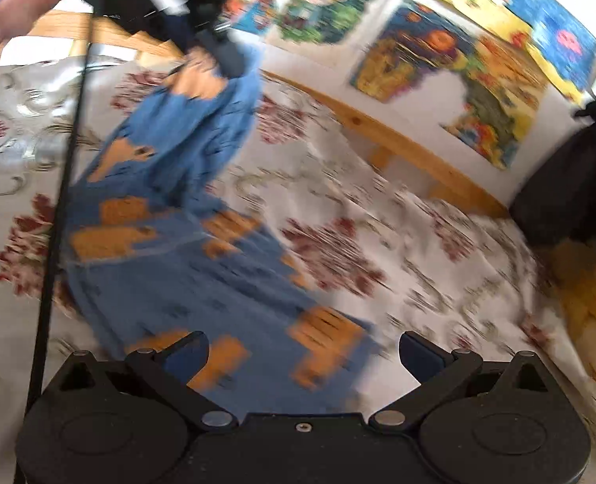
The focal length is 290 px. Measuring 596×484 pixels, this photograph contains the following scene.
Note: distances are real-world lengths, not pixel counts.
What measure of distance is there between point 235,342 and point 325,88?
0.813 metres

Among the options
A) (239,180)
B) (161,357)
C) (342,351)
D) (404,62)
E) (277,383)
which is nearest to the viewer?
(161,357)

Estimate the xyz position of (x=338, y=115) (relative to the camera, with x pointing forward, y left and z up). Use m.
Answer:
(0.750, -0.108, 0.348)

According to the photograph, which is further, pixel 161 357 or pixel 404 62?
pixel 404 62

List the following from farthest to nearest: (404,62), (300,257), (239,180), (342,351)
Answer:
(404,62) > (239,180) > (300,257) > (342,351)

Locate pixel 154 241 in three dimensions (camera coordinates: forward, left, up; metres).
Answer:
(0.229, 0.121, 0.002)

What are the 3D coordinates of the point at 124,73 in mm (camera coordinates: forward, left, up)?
(345, 270, 267)

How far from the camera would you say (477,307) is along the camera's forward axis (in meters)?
0.397

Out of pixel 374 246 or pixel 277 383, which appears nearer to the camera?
pixel 277 383

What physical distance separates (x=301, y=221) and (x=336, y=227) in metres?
0.059

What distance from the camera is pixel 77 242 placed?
0.186 m

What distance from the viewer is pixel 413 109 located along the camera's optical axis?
743 mm

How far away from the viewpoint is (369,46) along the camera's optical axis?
2.352 feet

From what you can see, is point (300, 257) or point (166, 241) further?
point (300, 257)

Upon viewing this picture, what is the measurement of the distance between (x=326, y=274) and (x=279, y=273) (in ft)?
0.239

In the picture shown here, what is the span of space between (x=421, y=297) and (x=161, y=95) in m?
0.387

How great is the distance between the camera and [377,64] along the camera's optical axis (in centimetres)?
73.0

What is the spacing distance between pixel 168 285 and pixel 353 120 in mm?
696

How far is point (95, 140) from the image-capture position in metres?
0.293

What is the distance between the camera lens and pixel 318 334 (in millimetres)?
221

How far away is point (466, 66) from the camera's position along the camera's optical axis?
0.648 metres

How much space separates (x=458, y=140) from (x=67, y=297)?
91.1 cm

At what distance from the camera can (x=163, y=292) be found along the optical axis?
0.197 meters
